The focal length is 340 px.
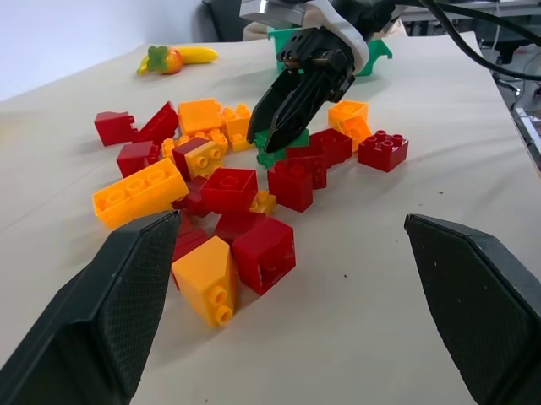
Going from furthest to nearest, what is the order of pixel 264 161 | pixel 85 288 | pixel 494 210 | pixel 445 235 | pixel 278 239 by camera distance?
pixel 264 161, pixel 494 210, pixel 278 239, pixel 445 235, pixel 85 288

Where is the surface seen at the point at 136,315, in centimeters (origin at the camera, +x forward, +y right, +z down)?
(6.9, -2.8, 2.3)

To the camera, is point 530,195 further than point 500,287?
Yes

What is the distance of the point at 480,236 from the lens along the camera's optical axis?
7.6 cm

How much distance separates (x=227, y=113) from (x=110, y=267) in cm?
28.9

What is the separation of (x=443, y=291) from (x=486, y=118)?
340 mm

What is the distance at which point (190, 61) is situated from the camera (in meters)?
0.665

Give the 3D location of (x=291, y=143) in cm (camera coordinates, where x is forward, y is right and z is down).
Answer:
(27.5, 1.7, -4.9)

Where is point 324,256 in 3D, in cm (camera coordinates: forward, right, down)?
(21.4, 3.4, 3.4)

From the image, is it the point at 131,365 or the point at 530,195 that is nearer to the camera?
the point at 131,365

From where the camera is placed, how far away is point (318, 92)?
251 millimetres

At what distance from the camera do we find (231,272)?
0.181m

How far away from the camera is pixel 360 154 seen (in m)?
0.290

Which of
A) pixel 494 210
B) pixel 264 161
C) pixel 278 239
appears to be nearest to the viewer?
pixel 278 239

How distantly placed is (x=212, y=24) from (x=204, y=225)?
3.224 feet

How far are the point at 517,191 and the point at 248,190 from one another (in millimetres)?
198

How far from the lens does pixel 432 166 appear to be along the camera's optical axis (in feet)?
0.928

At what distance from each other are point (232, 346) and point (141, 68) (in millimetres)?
620

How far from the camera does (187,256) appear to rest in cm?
17.9

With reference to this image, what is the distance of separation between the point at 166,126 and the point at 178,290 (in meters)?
0.222

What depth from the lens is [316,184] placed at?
265 millimetres

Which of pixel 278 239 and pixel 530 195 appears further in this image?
pixel 530 195

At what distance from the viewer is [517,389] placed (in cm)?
6.1
